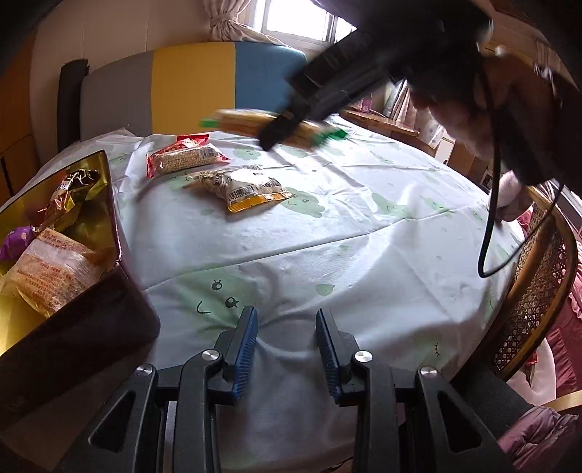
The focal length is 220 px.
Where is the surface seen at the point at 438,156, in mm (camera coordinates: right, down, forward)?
(1254, -799, 1404)

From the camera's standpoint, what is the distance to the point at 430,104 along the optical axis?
10.6cm

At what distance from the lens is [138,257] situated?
0.147 m

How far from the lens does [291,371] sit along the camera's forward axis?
4.14 inches

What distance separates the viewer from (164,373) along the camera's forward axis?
0.066 m

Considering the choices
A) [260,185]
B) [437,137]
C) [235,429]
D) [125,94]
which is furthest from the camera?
[437,137]

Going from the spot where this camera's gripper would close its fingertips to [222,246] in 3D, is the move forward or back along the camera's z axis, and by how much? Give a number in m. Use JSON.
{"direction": "forward", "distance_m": 0.035}

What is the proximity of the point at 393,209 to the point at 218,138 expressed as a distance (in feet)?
1.120

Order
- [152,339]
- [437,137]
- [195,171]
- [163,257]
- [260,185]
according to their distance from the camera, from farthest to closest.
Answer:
[437,137] → [195,171] → [260,185] → [163,257] → [152,339]

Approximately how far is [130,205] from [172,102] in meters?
0.835

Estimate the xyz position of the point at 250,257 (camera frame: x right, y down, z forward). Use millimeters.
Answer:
(-26, 3, 161)

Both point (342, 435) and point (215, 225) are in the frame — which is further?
point (215, 225)

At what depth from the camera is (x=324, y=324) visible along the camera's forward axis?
10.3 cm

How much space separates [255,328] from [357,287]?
7.9 cm

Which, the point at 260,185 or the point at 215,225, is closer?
the point at 215,225

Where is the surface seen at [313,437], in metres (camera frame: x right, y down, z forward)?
(0.013, 0.089, 0.081)

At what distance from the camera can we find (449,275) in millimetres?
177

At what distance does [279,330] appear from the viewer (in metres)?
0.122

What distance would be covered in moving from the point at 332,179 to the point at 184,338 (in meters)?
0.265

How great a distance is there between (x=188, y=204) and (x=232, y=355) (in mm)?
173

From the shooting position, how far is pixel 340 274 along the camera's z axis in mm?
160

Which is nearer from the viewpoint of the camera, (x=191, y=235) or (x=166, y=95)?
(x=191, y=235)

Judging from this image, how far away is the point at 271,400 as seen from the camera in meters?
0.093

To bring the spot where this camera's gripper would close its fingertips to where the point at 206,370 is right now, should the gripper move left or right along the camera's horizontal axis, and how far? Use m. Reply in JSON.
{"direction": "left", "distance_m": 0.027}

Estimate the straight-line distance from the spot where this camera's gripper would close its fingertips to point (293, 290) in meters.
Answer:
0.018

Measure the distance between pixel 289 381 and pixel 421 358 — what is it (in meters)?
0.087

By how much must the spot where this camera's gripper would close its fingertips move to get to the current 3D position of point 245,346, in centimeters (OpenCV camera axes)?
(-1.6, 0.3, -4.5)
